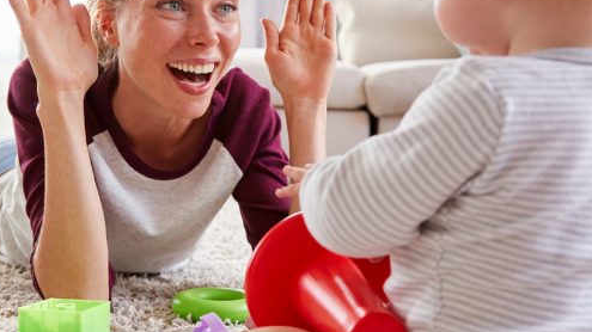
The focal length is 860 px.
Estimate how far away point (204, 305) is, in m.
1.314
